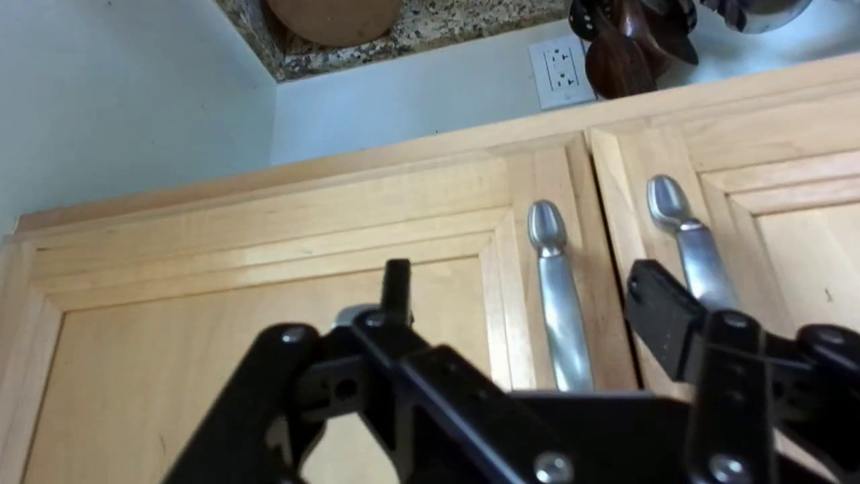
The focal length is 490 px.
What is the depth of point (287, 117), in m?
0.74
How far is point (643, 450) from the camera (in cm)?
8.2
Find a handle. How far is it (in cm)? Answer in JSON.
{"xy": [547, 236], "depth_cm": 21.9}
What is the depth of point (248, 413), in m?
0.09
